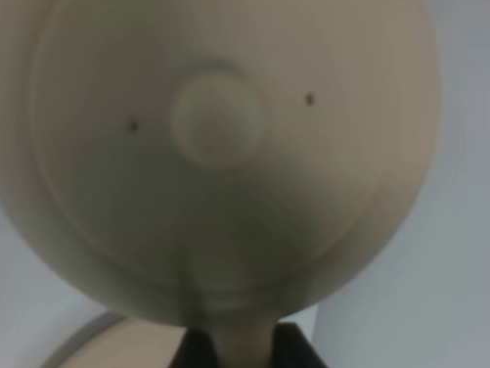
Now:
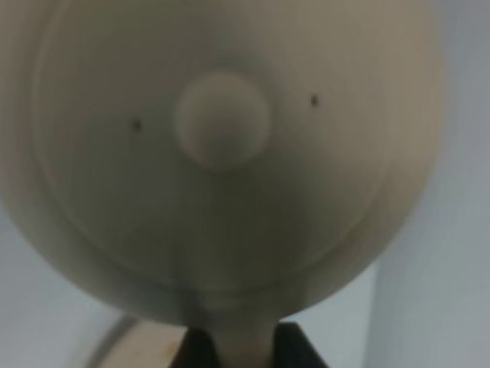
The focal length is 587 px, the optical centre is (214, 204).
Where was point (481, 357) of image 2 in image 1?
out of view
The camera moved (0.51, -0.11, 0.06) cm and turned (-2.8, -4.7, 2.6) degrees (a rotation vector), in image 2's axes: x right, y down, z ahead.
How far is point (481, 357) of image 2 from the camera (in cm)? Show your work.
Match in image 1: out of view, so can't triangulate
Estimated depth ≈ 47.8 cm
